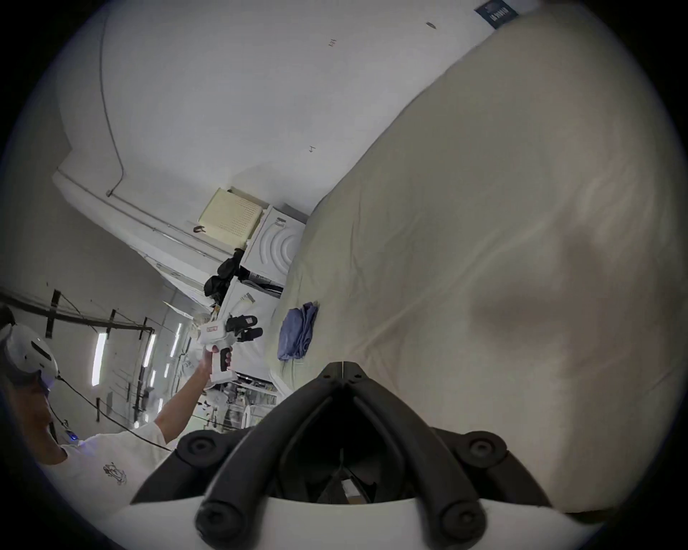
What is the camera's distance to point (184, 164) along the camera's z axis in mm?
1281

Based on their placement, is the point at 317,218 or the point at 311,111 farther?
the point at 317,218

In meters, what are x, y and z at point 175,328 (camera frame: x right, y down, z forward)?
(-4.982, 1.555, 4.542)

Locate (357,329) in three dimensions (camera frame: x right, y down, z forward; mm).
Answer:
(25, 99, 366)

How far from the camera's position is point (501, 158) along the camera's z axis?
20.1 centimetres

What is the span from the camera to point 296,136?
3.365 ft

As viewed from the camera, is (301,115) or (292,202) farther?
(292,202)

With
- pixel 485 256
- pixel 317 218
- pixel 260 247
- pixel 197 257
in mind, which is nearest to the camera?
pixel 485 256

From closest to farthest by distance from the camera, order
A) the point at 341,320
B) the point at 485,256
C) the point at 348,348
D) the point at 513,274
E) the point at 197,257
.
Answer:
the point at 513,274
the point at 485,256
the point at 348,348
the point at 341,320
the point at 197,257

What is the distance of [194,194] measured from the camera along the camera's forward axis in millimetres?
1670

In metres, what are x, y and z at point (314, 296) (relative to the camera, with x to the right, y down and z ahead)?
(-0.096, 0.069, 0.654)

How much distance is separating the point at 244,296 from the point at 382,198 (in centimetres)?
108.9

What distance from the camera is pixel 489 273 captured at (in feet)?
0.615

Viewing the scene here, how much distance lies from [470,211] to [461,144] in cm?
17.1

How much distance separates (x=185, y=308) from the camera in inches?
191.28

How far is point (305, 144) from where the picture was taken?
1.068 meters

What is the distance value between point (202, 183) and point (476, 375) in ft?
7.289

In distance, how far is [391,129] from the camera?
0.744m

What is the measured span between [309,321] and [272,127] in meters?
1.158

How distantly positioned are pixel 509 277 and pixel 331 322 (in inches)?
15.17

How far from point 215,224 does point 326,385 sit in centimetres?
169.5

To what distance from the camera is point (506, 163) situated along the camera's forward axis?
19.3 cm

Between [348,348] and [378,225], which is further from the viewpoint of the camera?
[378,225]
